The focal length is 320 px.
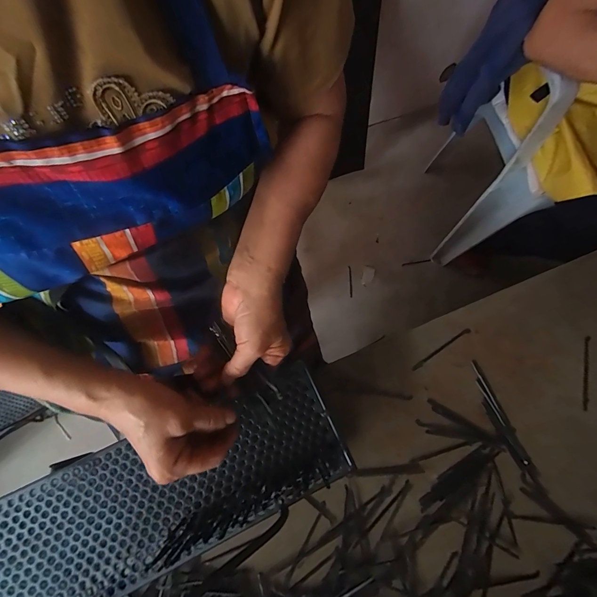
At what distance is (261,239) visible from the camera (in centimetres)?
31.6

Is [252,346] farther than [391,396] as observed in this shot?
No

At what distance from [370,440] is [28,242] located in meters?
0.43

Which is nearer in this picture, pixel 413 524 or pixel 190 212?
pixel 190 212

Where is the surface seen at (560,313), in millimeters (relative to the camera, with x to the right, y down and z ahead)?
(411, 23, 498)

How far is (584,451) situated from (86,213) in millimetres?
660

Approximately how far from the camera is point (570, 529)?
43.2cm

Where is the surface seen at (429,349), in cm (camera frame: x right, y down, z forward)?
(19.8, 7.8, 48.3)

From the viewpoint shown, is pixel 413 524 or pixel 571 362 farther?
pixel 571 362

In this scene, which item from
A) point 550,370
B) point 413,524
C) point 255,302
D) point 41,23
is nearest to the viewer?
point 41,23

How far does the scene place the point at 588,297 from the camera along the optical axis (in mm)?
509

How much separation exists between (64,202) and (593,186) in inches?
30.40

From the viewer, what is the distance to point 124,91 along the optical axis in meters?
0.17

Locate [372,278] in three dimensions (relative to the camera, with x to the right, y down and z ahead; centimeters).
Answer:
(24.3, -6.7, 104.7)

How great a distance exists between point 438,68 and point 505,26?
47.9 centimetres

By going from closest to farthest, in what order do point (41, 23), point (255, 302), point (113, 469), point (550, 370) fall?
point (41, 23) → point (255, 302) → point (113, 469) → point (550, 370)

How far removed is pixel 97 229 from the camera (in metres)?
0.22

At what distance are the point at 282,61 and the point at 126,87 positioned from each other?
0.12 metres

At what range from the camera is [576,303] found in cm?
50.2

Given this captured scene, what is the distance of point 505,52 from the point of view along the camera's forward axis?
625 millimetres

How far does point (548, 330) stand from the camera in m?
0.49

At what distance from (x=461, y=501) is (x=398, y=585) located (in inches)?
5.23

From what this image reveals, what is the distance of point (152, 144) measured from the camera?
19.3 cm
